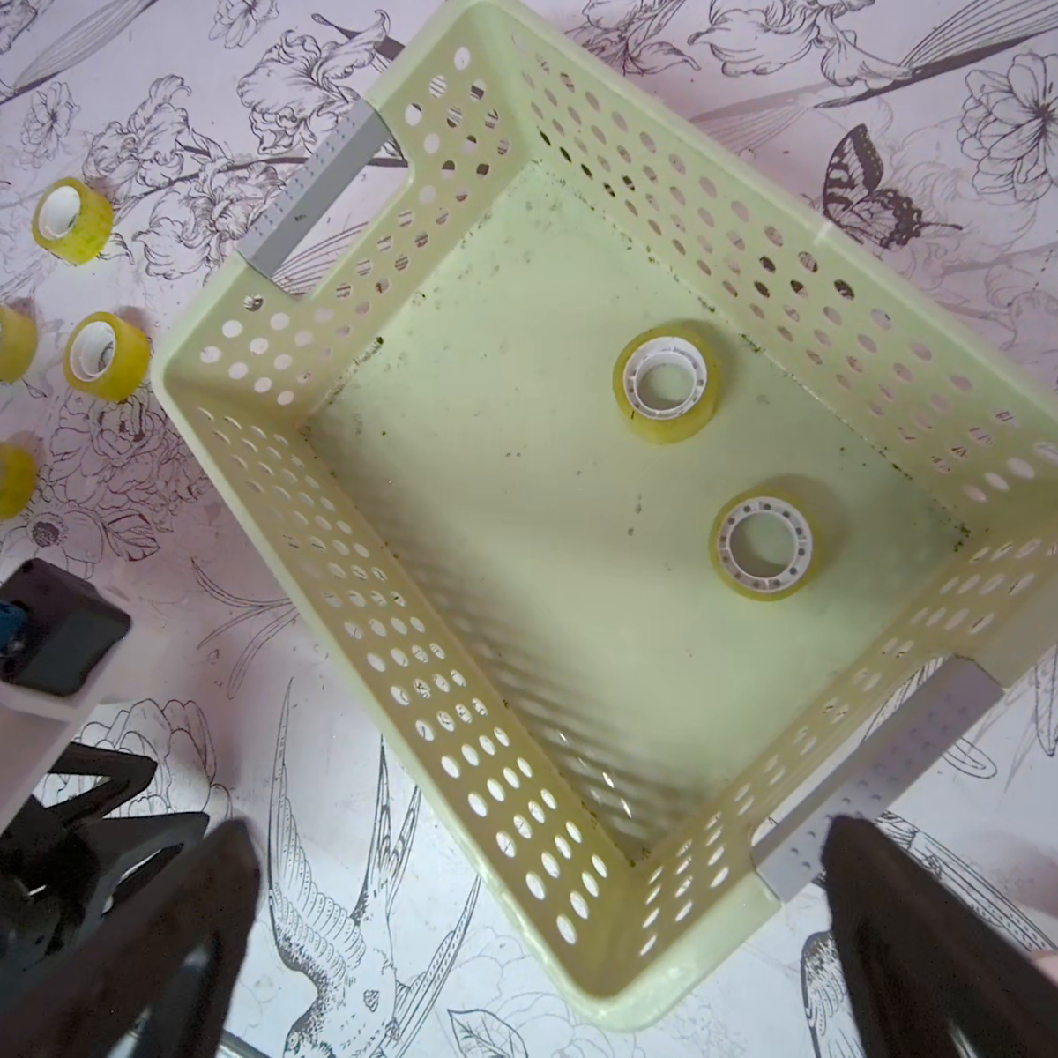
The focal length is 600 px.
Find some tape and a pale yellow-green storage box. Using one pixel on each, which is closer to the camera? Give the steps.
Tape: at (73, 211), depth: about 40.2 cm
Pale yellow-green storage box: at (607, 711), depth: about 26.2 cm
Compare the depths: 26.2 < 40.2
Answer: pale yellow-green storage box
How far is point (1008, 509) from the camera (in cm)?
20.5
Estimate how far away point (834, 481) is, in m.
0.250
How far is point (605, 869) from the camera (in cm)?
23.3
